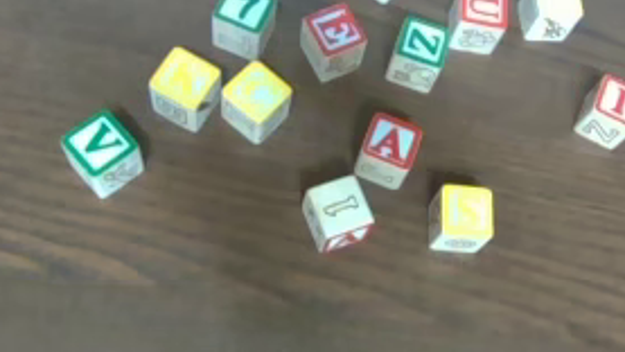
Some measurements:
**Can you measure pixel (472, 161) to pixel (542, 204)? [centimetres] Number only.**
5.1

**Measure pixel (427, 197) to pixel (544, 41), straight line. [centimetres] Number only.**
14.6

**What distance separates pixel (533, 235) from the camera? [centimetres] Number only.**
44.2

